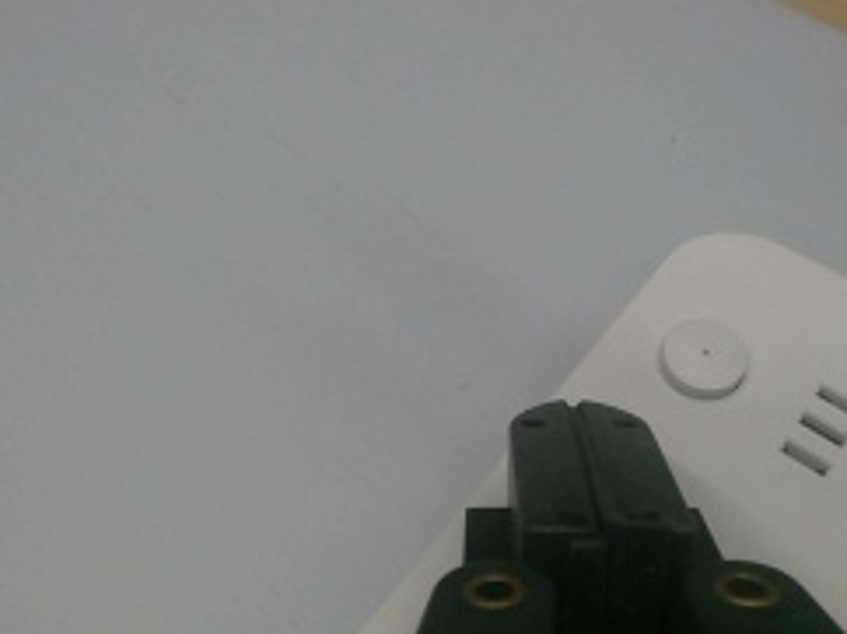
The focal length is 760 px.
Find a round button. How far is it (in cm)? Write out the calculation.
Position in the image: (705, 359)
Edge pixels: (659, 359), (747, 359)
Apparent size = 747 - 659 = 88 px
True size ≈ 1.5 cm
Distance = focal length * true size / apparent size = 760 * 1.5 / 88 = 13.0 cm
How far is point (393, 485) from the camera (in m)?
0.151
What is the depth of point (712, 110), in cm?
20.1
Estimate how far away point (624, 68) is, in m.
0.209
